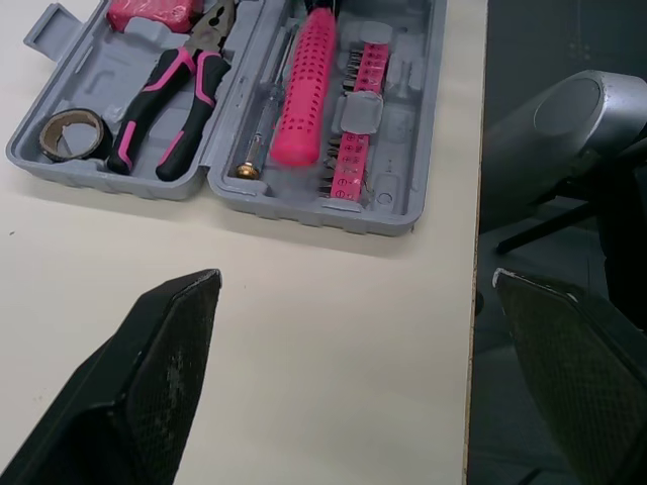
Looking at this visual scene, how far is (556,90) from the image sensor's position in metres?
0.35

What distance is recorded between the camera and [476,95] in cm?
26.3

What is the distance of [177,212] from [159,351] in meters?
0.18

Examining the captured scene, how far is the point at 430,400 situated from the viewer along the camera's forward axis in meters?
0.18

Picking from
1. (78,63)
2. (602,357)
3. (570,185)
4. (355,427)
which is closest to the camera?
(602,357)

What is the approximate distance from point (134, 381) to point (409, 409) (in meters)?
0.15

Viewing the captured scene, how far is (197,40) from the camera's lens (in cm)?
27.1

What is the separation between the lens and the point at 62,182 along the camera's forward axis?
0.778 feet

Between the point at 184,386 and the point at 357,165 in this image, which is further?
the point at 357,165

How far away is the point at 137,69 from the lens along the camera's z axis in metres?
0.27

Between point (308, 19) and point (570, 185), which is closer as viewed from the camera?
point (308, 19)

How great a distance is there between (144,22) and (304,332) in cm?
24.7

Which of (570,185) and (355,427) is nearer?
(355,427)

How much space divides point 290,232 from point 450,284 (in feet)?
0.30

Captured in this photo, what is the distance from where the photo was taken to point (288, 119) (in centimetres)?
19.3

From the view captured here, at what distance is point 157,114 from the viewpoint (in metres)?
0.25

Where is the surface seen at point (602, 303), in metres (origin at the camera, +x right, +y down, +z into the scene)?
(0.050, 0.011, 0.072)

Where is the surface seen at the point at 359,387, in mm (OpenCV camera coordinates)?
(15, 69, 188)

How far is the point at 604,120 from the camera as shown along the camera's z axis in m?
0.31

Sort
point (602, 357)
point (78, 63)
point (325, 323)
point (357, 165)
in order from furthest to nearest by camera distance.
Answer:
1. point (78, 63)
2. point (357, 165)
3. point (325, 323)
4. point (602, 357)

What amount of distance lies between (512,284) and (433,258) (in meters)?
0.12

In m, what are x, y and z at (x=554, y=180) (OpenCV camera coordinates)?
(0.207, -0.056, 0.359)
